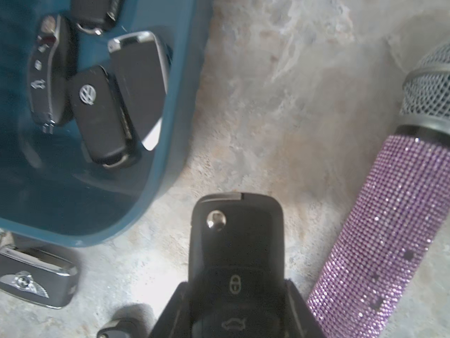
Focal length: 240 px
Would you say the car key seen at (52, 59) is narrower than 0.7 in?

No.

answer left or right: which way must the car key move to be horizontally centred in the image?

right

